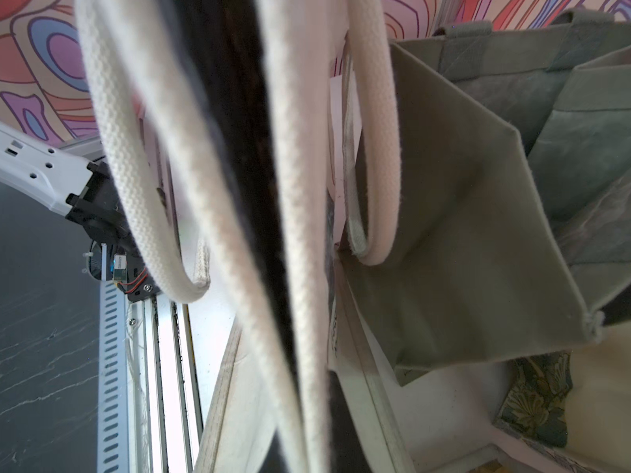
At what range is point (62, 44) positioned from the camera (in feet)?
1.53

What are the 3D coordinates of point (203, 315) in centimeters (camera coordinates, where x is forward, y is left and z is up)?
(41.6, 17.5, -11.4)

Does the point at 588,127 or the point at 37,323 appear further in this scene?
the point at 37,323

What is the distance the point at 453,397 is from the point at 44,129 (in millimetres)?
879

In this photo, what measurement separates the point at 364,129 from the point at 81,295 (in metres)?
0.56

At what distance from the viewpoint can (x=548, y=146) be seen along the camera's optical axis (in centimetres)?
25.7

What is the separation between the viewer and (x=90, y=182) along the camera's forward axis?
0.34 metres

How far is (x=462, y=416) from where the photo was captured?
0.34m

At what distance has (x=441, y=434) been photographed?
1.080ft

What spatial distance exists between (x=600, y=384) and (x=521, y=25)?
61.7 cm

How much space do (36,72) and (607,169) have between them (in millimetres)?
837

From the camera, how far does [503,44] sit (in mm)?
220

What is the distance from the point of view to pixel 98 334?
16.20 inches

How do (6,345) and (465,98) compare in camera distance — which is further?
(6,345)

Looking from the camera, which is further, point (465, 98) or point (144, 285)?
point (144, 285)

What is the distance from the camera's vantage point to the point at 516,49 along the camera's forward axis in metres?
0.23

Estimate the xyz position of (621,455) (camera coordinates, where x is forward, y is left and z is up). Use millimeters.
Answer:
(196, -229, -153)
